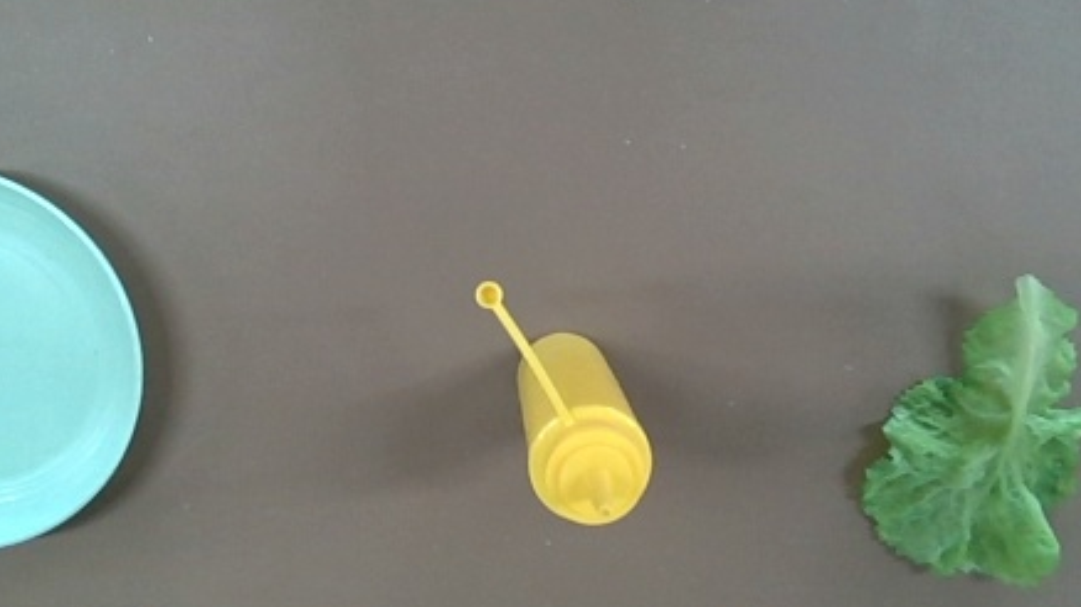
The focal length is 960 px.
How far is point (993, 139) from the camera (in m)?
0.487
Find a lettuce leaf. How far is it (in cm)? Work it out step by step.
Position in the image: (985, 447)
Opposite edges: (901, 397), (1077, 455)
Apparent span = √((1077 - 901)² + (455 - 397)²) = 185 px
True span ≈ 10.0 cm
Distance from the camera = focal length · true span / apparent span = 960 · 10.0 / 185 = 51.9 cm
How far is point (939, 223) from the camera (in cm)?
49.4
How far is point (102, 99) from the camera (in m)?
0.478
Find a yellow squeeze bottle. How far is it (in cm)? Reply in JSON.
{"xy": [591, 455], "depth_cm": 35.4}
